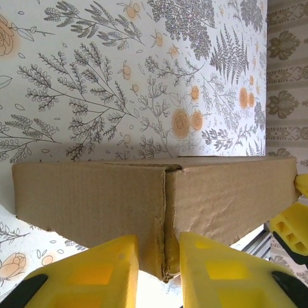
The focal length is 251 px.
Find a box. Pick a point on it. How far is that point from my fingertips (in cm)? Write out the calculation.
Where the fingertips would meet: pixel (159, 246), depth ≈ 9.4 cm
Box: pixel (95, 193), depth ≈ 11.6 cm
Forward = object depth − fingertip depth = 11.6 − 9.4 = 2.2 cm
Right of the fingertips ≈ -2.9 cm
Down from the fingertips ≈ -1.6 cm
Distance = √(forward² + right² + down²) = √(2.2² + (-2.9)² + (-1.6)²) = 4.0 cm
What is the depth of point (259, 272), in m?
0.065
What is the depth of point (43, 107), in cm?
19.2
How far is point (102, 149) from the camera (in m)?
0.235
